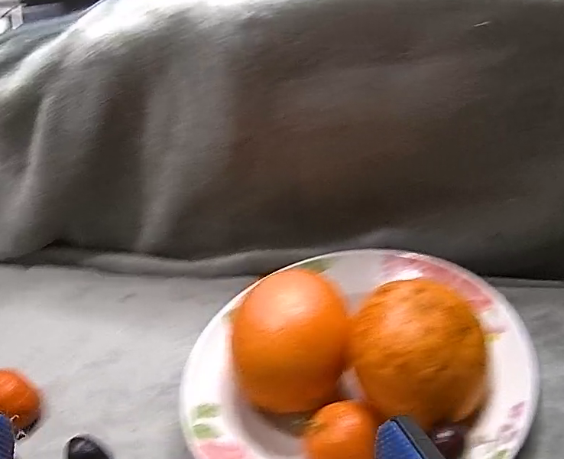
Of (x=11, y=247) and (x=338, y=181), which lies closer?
(x=338, y=181)

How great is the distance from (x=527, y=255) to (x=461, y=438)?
0.162 meters

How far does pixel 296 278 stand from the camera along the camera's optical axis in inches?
9.24

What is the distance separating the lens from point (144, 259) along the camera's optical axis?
387 millimetres

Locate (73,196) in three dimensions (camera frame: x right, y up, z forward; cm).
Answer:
(-16.8, 3.0, 35.8)

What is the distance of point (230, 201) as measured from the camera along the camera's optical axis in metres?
0.327

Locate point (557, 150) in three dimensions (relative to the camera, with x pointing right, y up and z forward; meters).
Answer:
(0.168, 0.051, 0.248)

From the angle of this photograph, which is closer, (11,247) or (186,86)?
(186,86)

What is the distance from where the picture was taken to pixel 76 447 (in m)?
0.210

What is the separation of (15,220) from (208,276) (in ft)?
0.616

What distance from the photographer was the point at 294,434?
22.4 cm

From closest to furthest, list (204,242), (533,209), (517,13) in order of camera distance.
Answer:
(517,13) → (533,209) → (204,242)

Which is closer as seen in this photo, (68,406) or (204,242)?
(68,406)

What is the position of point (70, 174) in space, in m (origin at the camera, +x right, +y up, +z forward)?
(-0.163, 0.046, 0.341)

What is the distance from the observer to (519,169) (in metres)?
0.263

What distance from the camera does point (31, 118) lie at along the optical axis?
321 millimetres

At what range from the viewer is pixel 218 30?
10.34 inches

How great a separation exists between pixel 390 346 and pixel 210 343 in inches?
4.39

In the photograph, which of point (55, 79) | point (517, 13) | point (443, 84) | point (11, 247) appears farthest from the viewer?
point (11, 247)

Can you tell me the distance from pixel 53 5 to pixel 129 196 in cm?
23.2

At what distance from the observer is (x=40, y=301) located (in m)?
0.363

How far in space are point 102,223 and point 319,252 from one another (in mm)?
189

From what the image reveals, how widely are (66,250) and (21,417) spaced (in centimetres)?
20.2
